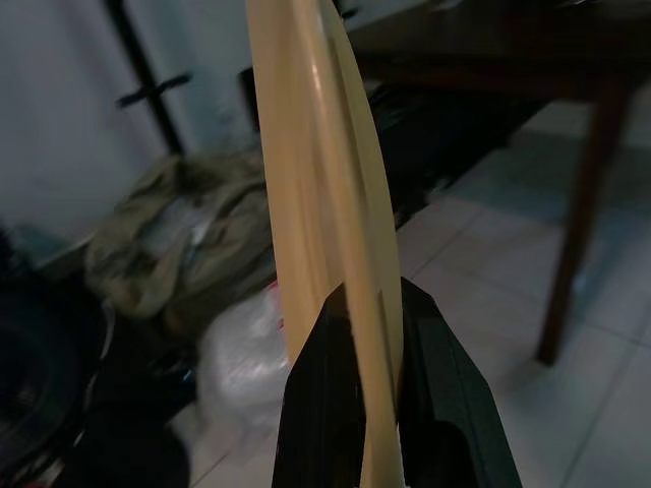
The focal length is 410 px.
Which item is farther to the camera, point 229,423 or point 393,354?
point 229,423

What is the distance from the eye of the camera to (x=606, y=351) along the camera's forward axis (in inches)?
36.62

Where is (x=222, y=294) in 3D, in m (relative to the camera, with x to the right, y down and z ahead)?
(-0.229, 0.124, 0.917)

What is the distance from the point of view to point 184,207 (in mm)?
1007

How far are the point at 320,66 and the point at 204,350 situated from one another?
88.0cm

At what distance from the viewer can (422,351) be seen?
0.232 feet

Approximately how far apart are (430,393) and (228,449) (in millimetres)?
983

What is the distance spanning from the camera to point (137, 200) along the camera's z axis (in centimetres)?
101.8

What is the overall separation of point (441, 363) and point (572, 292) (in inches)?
33.44

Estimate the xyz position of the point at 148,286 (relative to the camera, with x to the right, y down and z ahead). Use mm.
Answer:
(-350, 94, 814)

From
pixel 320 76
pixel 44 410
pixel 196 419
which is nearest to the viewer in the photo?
pixel 320 76

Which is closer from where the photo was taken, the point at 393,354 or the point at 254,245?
the point at 393,354

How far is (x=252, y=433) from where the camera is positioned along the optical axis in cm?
87.8

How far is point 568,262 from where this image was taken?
2.461ft

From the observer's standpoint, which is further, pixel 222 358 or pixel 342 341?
pixel 222 358

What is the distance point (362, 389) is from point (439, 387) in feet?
0.04

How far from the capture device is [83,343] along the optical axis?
770 millimetres

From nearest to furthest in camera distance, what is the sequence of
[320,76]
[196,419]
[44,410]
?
[320,76]
[44,410]
[196,419]

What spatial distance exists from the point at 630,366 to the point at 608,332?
0.299 ft

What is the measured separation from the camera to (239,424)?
0.87 m

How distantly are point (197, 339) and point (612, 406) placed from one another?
89.3 cm

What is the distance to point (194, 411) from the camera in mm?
1000

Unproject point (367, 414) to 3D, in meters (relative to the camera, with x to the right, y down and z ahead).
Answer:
(0.007, 0.029, 0.068)
